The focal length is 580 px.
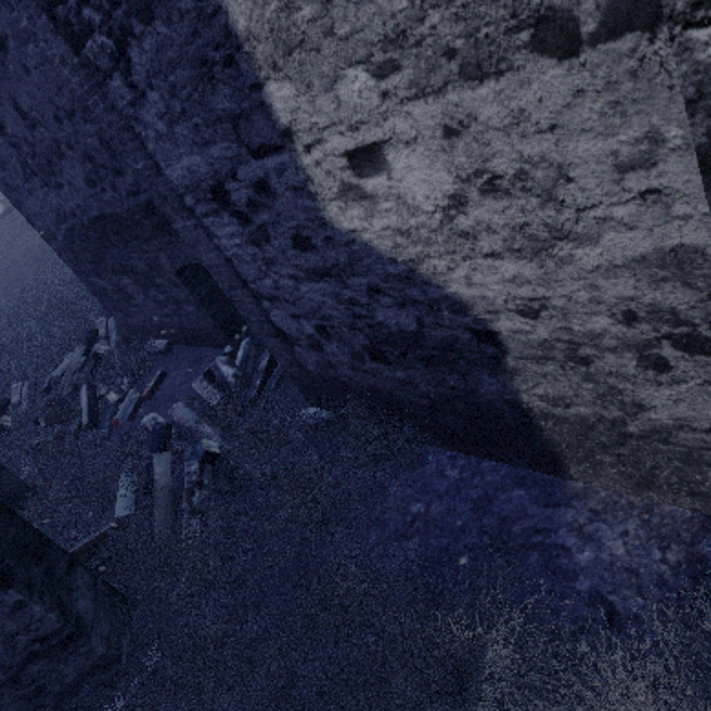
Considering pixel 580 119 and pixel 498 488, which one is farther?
pixel 498 488

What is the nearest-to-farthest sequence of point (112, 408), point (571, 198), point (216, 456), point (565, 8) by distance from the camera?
point (565, 8) → point (571, 198) → point (216, 456) → point (112, 408)

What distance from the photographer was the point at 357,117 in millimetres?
2649

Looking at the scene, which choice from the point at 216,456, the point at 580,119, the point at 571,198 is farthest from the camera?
the point at 216,456

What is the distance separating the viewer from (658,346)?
2.65m

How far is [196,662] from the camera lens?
392cm

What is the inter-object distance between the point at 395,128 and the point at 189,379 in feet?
20.2

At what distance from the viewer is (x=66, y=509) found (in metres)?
6.35

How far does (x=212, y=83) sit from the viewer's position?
3.03 m

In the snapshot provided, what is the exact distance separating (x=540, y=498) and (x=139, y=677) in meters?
2.87

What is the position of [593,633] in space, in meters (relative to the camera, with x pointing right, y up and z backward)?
(1.19, -1.41, -3.15)

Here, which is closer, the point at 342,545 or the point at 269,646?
the point at 269,646

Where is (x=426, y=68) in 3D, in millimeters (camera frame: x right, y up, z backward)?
(267, 1116, -2270)

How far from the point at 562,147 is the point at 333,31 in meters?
1.03

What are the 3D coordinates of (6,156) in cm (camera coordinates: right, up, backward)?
(-478, 273, -749)

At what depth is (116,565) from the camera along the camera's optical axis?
489 cm

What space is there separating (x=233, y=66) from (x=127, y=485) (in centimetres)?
439

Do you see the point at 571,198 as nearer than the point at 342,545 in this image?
Yes

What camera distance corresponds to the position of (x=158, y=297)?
320 inches

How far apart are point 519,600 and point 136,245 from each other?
19.7ft

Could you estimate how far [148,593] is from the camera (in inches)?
179

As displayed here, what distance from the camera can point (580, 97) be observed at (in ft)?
6.68

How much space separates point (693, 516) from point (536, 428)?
890 millimetres
